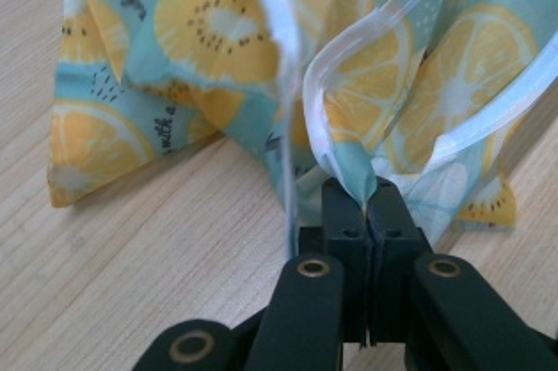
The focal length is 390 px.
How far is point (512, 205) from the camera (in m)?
0.120
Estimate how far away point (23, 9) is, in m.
0.189
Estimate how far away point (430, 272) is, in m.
0.070
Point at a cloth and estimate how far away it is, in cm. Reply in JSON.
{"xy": [171, 52], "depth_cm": 12.1}
